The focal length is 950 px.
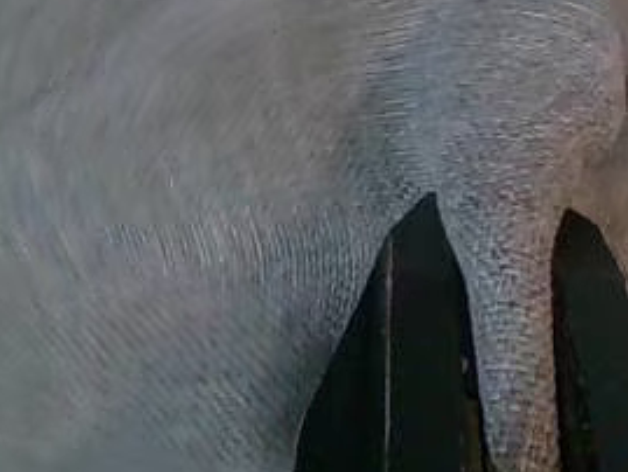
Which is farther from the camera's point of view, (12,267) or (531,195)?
(12,267)

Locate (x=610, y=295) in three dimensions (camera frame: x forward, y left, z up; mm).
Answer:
(86, -27, -5)

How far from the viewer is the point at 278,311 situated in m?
0.11

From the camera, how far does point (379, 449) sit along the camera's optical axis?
0.07 meters

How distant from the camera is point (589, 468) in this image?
7.0cm

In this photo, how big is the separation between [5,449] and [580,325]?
0.08 meters

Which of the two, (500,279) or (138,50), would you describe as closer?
(500,279)

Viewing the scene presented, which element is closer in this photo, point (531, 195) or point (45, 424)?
point (531, 195)

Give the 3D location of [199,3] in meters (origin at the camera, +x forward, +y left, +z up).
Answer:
(0.120, 0.014, 0.030)

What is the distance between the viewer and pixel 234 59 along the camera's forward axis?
116 mm

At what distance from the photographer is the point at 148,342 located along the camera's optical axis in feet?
0.37

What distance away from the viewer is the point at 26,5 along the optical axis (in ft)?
0.42

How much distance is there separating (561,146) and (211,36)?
0.158 ft

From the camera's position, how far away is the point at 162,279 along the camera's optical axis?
0.369 feet

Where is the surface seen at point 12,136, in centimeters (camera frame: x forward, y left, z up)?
(12.3, 3.8, 1.3)

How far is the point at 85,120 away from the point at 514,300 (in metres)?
0.06

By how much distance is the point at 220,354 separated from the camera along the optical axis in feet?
0.36

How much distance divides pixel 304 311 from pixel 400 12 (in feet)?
0.12

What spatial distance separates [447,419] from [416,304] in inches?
0.45

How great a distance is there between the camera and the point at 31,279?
0.393 ft
